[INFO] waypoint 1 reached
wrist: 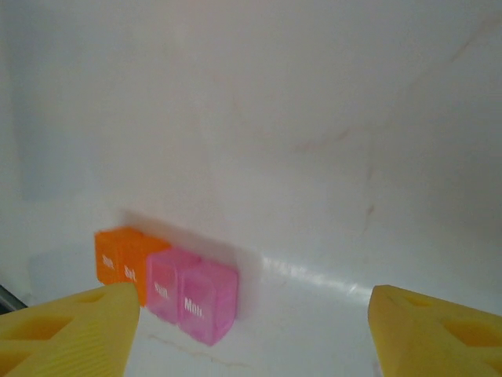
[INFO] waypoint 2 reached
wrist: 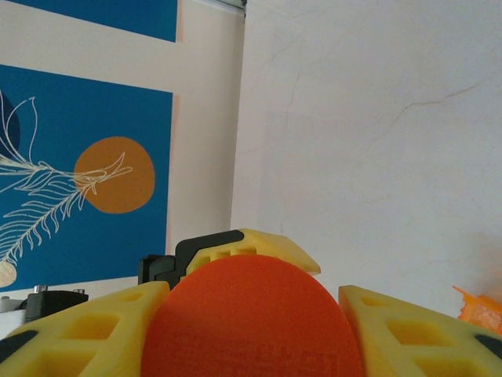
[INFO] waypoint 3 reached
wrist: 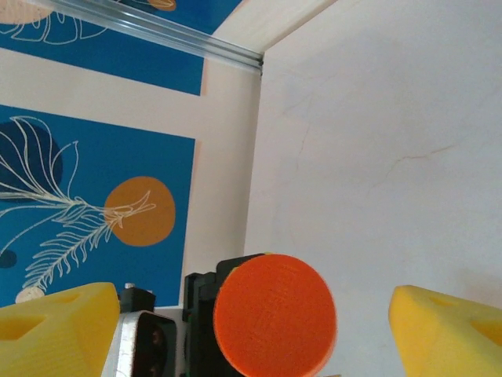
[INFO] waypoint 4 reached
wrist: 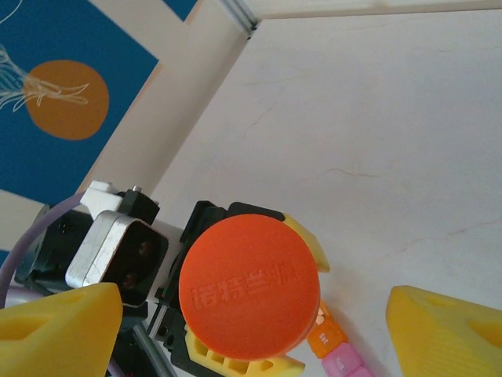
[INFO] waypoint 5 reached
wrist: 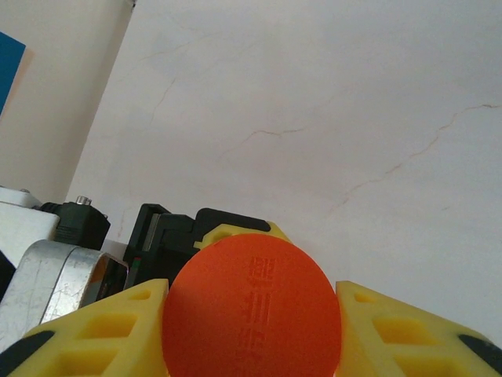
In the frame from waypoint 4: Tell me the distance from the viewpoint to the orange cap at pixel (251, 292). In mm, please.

About 102 mm

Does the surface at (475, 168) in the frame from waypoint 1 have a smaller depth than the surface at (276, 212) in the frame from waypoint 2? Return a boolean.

True

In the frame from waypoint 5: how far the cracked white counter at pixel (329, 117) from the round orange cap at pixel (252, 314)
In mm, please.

About 333 mm

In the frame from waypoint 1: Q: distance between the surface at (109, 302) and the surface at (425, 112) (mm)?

About 122 mm

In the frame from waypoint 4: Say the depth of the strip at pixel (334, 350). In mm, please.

About 351 mm

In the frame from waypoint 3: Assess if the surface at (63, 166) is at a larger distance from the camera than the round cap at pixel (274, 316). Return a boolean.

True

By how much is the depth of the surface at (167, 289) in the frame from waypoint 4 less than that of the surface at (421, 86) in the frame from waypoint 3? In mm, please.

190 mm

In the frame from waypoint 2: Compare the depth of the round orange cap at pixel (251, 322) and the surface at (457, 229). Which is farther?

The surface at (457, 229)

